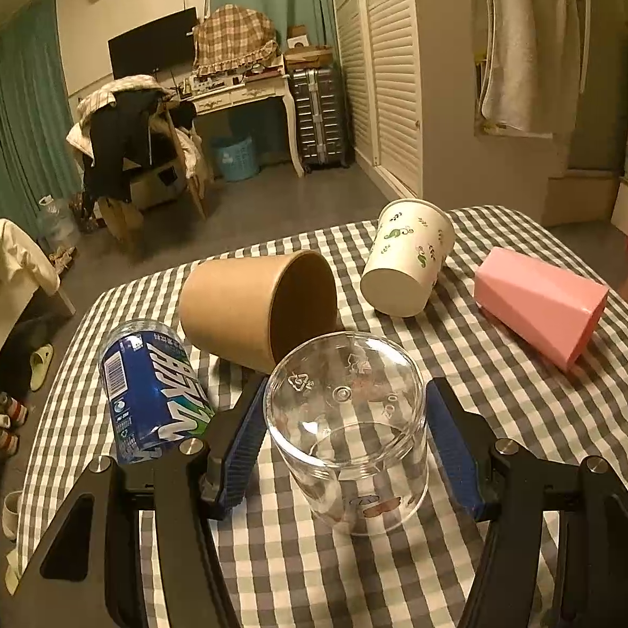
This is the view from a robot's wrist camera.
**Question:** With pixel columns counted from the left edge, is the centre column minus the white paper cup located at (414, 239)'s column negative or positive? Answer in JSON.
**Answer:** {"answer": "negative"}

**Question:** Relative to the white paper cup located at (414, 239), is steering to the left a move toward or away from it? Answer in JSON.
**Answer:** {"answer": "away from"}

